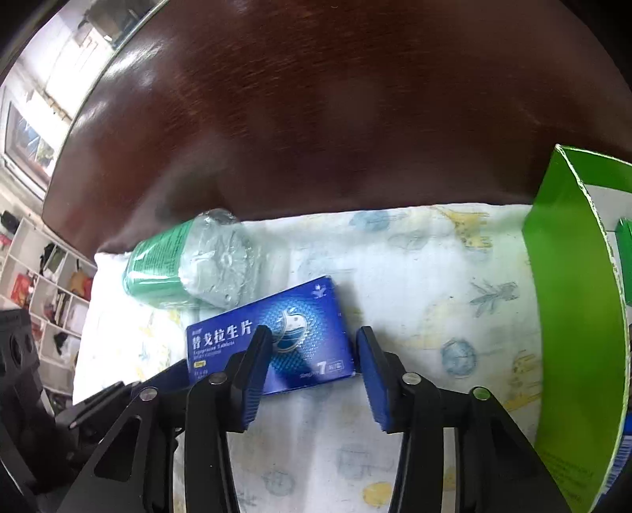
**Question:** Pick the farther one: pixel (239, 429) or pixel (248, 242).
a) pixel (248, 242) b) pixel (239, 429)
**Answer:** a) pixel (248, 242)

**Question:** What's the depth of pixel (321, 368) in this frame?
a) 0.166 m b) 0.396 m c) 0.108 m d) 0.257 m
**Answer:** c) 0.108 m

**Question:** is pixel (240, 258) nearer to camera compared to pixel (489, 130)
a) No b) Yes
**Answer:** a) No

**Question:** If you stretched a string from pixel (321, 368) straight to pixel (248, 242), how long would it be?
a) 0.055 m b) 0.275 m c) 0.161 m d) 0.094 m
**Answer:** d) 0.094 m

**Question:** I want to know how far pixel (175, 341) is from the camera.
a) 0.101 m b) 0.060 m c) 0.171 m
**Answer:** c) 0.171 m

**Question:** Pixel (361, 356) is how far from the camera?
a) 0.180 m b) 0.105 m c) 0.309 m d) 0.061 m
**Answer:** b) 0.105 m

**Question:** I'm wondering how far pixel (361, 356) is from pixel (239, 429).
a) 0.063 m b) 0.044 m
**Answer:** a) 0.063 m

